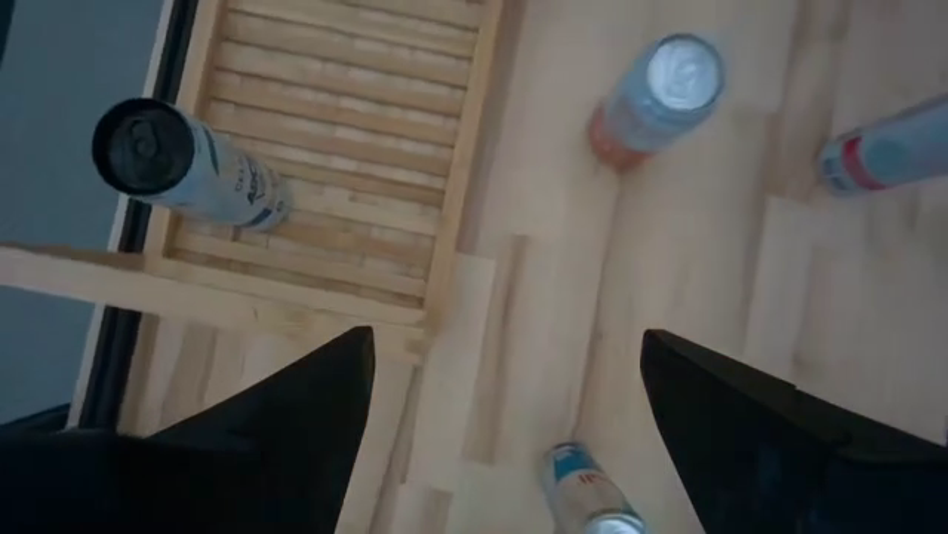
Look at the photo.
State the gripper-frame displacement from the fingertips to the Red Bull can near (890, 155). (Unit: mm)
Right by 304 millimeters, up by 16 millimeters, forward by 274 millimeters
